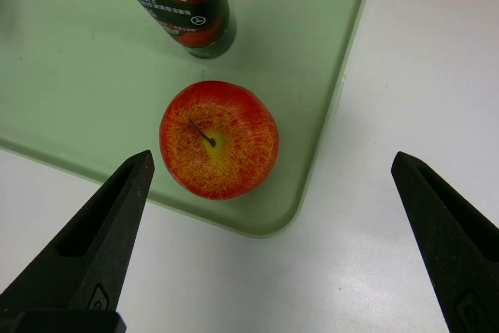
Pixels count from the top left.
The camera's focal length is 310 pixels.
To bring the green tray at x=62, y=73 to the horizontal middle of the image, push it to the right.
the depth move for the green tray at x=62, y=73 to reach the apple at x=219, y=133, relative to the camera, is closer
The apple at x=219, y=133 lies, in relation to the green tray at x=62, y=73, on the right side of it in the image.
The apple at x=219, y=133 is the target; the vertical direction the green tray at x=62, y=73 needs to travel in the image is down.
